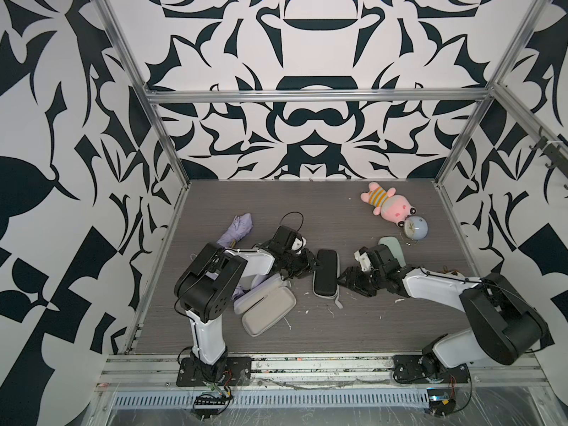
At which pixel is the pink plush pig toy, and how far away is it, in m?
(396, 209), 1.048 m
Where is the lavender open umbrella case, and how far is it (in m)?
(274, 306), 0.858 m
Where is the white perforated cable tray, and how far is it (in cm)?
(332, 398), 71.4 cm
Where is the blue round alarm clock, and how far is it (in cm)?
(416, 228), 97.4 cm
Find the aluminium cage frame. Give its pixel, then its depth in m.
(493, 91), 0.906 m
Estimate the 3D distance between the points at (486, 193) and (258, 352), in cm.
94.4
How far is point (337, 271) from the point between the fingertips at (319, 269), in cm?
6.2
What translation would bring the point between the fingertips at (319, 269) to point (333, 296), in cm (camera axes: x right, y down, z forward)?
4.0, 6.9, -6.5
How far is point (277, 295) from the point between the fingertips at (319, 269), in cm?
16.5
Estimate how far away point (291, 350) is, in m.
0.790
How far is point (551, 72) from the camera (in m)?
0.725
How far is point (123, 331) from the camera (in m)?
0.848
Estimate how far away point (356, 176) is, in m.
1.273
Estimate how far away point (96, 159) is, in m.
0.752
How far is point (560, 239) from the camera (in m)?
0.700
